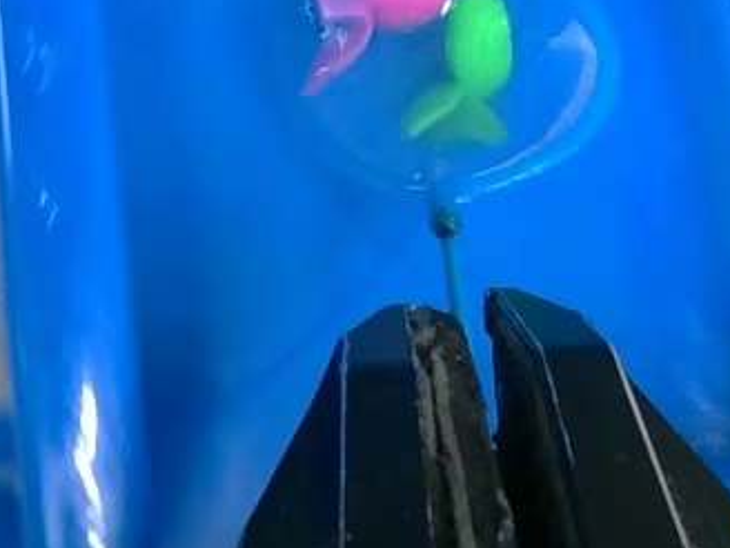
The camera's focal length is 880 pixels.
distance from camera to the spot at [455, 509] (m): 0.063
the green fish @ [470, 38] depth estimate (m): 0.167
distance from the green fish @ [470, 38] to the spot at [237, 130] (m): 0.048
the spot at [399, 27] or the spot at [566, 453] in front: spot at [566, 453]
the spot at [292, 148] depth estimate (m): 0.162
